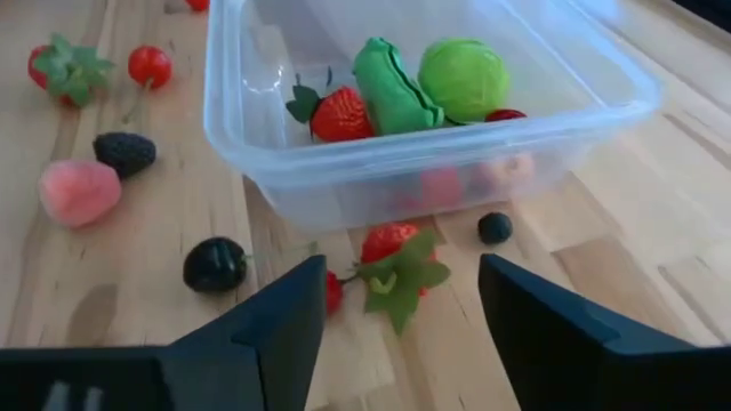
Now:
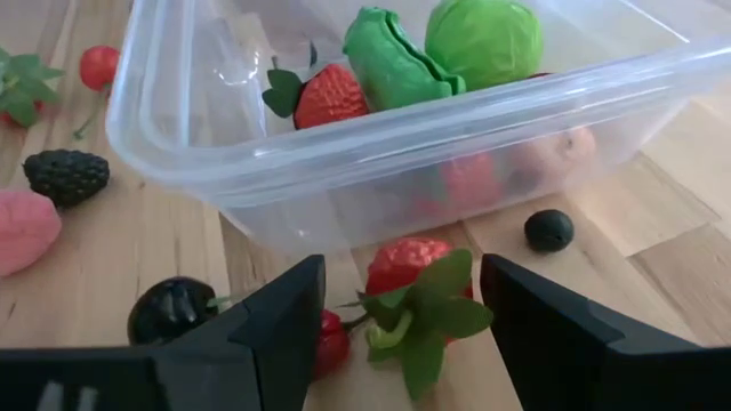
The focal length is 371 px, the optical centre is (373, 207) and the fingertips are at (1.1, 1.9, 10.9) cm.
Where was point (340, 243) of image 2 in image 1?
[341, 223]
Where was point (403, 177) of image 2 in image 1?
[393, 179]
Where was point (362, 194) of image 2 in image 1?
[363, 188]
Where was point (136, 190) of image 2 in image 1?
[178, 167]
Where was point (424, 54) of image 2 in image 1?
[416, 84]
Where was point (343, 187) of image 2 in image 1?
[349, 182]
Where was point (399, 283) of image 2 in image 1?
[385, 254]
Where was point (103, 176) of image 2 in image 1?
[151, 155]
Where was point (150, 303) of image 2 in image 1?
[199, 254]
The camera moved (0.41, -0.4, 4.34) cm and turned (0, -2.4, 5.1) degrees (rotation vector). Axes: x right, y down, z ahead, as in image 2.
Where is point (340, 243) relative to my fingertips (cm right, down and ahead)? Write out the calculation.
Match in image 1: (341, 223)
Lens distortion: small
Without the rotation = (341, 223) rotated by (0, 2.4, -5.1) degrees = (358, 225)
Shift in x = 358 - 340 = 18 px
Pixels from centre = 358 - 373 = -15 px
Depth = (focal length * move right - pixels from centre * move ahead) / shift = (371 * 0.41 - (-15) * 4.34) / 18 = (152.11 - (-65.1)) / 18 = 217.21 / 18 = 12.1 cm
Right of the camera = (x - centre x) * depth / focal length = (340 - 373) * 12.1 / 371 = -1.1 cm
Down from the camera = (y - centre y) * depth / focal length = (243 - 207) * 12.1 / 371 = 1.2 cm
Offset = (right, down, depth) - fingertips = (-1.1, 1.2, 12.1) - (1.1, 1.9, 10.9) = (-2.2, -0.7, 1.2) cm
Would closing now pinch that exact spot? maybe
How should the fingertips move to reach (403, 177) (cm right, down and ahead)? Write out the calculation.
Match in image 1: (393, 179)
Lens distortion: small
Without the rotation = (393, 179) rotated by (0, 2.4, -5.1) degrees = (406, 177)
Shift in x = 406 - 403 = 3 px, too small to triangulate
Estimated depth ≈ 10.2 cm
Right of the camera = (x - centre x) * depth / focal length = (403 - 373) * 10.2 / 371 = 0.8 cm
Down from the camera = (y - centre y) * depth / focal length = (177 - 207) * 10.2 / 371 = -0.8 cm
Offset = (right, down, depth) - fingertips = (0.8, -0.8, 10.2) - (1.1, 1.9, 10.9) = (-0.3, -2.7, -0.7) cm
Would closing now pinch that exact spot? no
